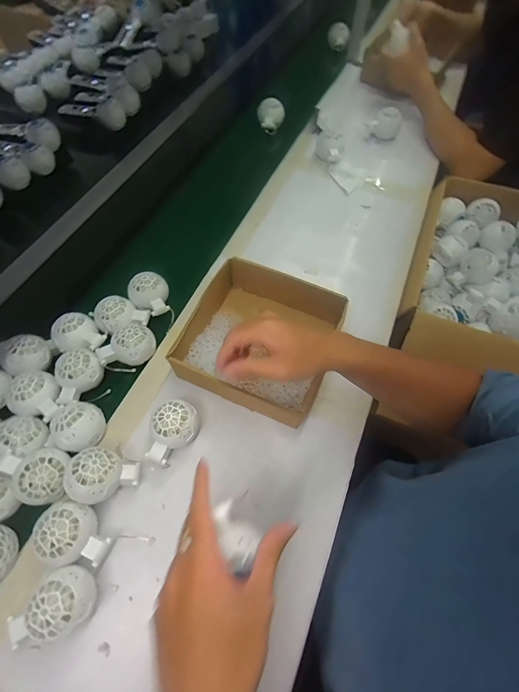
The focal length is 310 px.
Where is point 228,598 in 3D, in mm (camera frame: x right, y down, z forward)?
(-22, 177, 221)

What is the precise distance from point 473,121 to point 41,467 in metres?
1.516

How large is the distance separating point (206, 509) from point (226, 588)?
56 mm

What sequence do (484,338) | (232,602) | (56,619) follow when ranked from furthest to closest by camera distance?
(484,338) > (56,619) > (232,602)

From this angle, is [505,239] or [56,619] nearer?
[56,619]

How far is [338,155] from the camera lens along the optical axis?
0.692 metres

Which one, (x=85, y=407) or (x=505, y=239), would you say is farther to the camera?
(x=505, y=239)

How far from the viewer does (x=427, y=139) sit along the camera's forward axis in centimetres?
77.3

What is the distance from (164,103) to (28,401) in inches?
36.10

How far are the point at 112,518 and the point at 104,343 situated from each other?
24.1 cm

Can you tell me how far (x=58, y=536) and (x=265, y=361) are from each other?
286mm

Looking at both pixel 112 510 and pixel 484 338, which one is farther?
pixel 484 338

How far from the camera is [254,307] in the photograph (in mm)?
542

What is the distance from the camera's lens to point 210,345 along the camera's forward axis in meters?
0.492

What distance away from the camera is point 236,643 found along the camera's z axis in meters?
0.207

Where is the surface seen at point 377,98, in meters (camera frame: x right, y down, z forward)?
(0.303, -0.637, 0.811)

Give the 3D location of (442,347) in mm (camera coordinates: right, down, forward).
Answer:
(298, 2, 513)

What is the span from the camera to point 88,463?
0.364m

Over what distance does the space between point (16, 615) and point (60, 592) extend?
0.201 feet

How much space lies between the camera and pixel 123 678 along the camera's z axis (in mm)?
328

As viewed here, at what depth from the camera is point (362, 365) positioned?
36.3cm

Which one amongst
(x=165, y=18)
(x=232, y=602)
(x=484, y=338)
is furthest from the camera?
(x=165, y=18)

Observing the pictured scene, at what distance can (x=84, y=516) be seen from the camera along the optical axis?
1.183 feet
